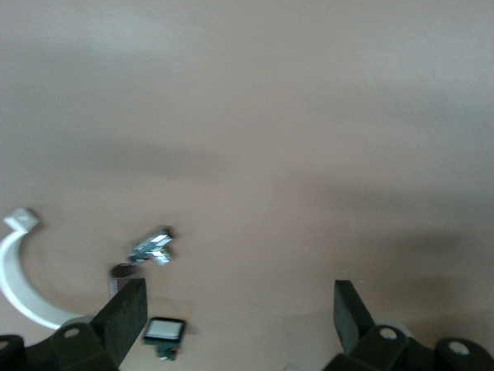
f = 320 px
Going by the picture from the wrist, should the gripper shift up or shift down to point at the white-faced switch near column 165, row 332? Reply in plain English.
It's down.
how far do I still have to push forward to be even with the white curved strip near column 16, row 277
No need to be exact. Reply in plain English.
Close to 24 cm.
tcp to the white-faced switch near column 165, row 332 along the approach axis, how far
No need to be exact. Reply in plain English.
24 cm.
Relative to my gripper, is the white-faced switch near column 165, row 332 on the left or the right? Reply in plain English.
Left, as far as I can tell.
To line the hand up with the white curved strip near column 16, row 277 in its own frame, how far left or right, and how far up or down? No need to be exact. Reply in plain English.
Go 31 cm to the left and 9 cm down.
